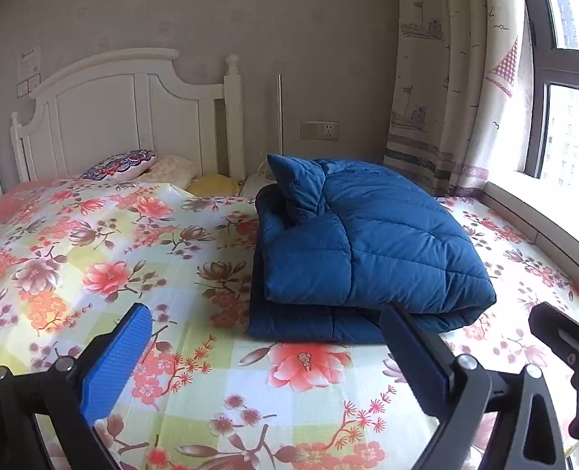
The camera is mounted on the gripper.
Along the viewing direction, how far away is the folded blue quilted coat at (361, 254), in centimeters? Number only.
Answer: 20.3
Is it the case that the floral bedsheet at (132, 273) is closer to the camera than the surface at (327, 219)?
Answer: Nope.
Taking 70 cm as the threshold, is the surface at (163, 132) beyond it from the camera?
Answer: Yep.
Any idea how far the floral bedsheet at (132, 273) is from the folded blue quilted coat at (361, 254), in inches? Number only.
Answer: 11.9
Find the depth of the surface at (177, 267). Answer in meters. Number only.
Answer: 0.349
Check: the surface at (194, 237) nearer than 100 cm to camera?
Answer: Yep.
